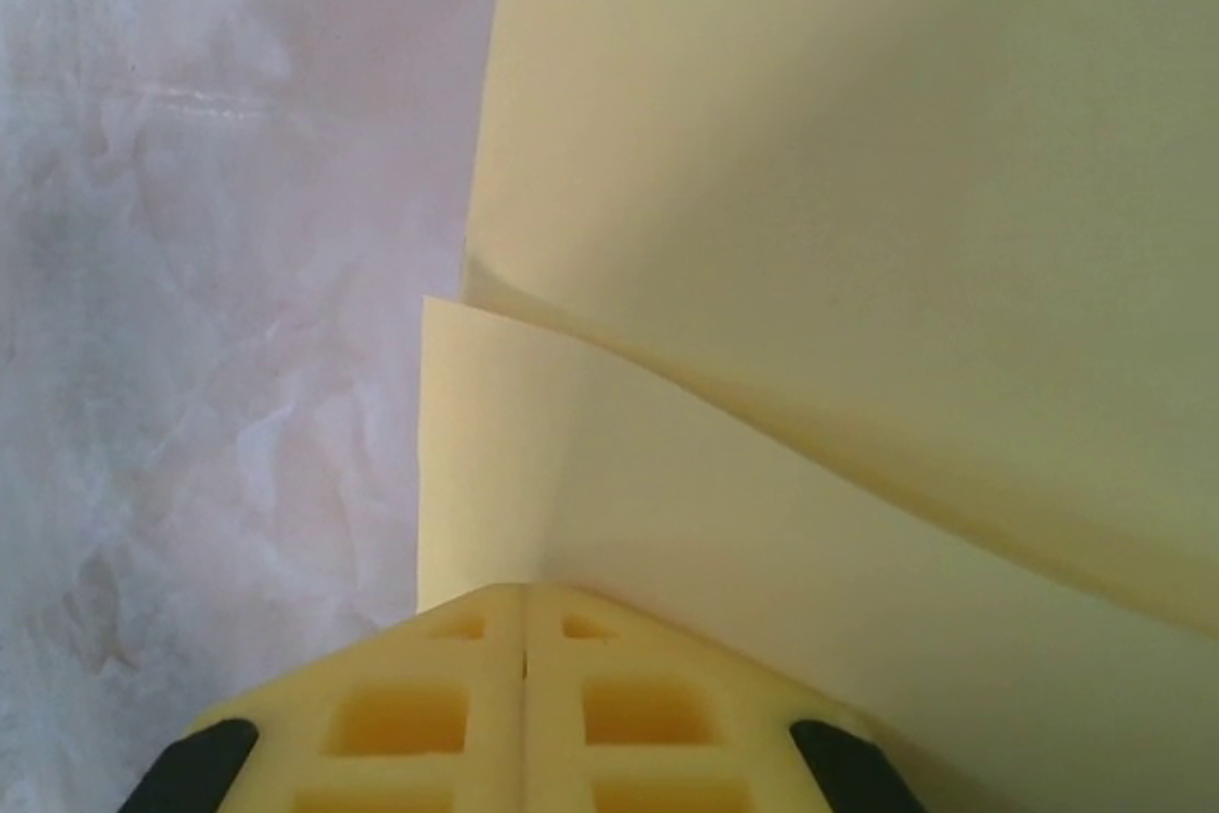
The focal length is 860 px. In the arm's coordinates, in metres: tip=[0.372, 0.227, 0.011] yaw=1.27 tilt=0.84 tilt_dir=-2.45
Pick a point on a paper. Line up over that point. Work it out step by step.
Paper: at (575, 469)
Spot straight below the gripper: (552, 619)
Offset right in the image ~ 0.005 m
Offset up in the image ~ 0.018 m
Image right, in the arm's axes = (cos(yaw), sin(yaw)) = (cos(1.27), sin(1.27)) = (0.296, 0.955)
Image up, in the arm's axes = (-sin(yaw), cos(yaw)) = (-0.955, 0.296)
Move = offset right * image right + offset up * image up = 0.005 * (0.296, 0.955) + 0.018 * (-0.955, 0.296) = (-0.016, 0.010) m
New position = tip + move = (0.372, 0.227) + (-0.016, 0.010) = (0.356, 0.237) m
Distance to move = sqrt((-0.016)**2 + 0.010**2) = 0.019 m
Lined up to begin with (within 0.02 m)? 0.019 < 0.02, so yes
